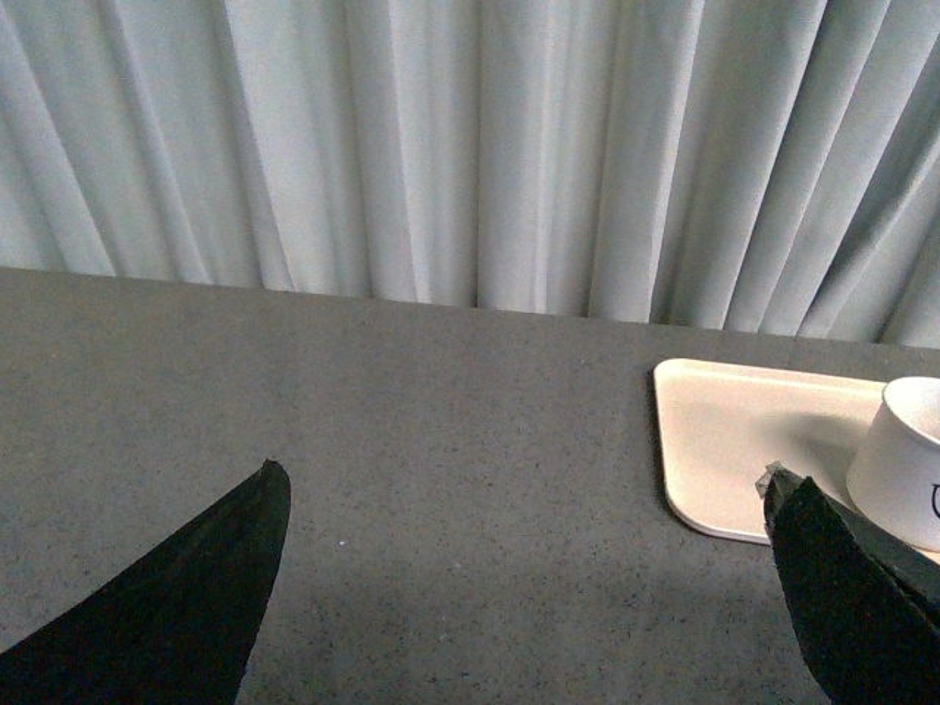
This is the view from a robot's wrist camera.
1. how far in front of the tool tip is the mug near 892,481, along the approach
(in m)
0.208 m.
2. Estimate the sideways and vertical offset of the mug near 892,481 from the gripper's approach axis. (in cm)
Right: 26.4 cm and down: 18.5 cm.
